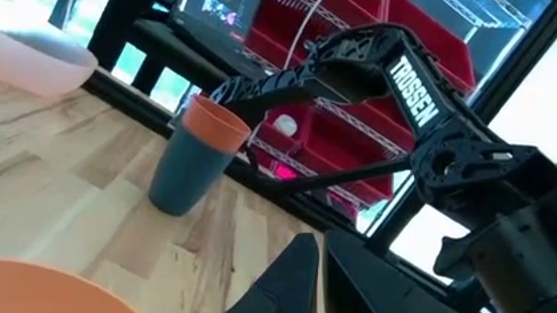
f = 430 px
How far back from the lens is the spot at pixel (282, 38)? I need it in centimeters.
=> Around 208.6 cm.
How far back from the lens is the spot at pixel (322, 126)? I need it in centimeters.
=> Around 245.3 cm.
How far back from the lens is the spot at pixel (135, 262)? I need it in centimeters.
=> Around 39.6 cm.
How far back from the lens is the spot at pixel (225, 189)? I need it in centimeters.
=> Around 70.6 cm.
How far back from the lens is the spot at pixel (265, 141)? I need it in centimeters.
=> Around 223.6 cm.
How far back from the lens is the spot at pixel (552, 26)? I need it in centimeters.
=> Around 76.6 cm.
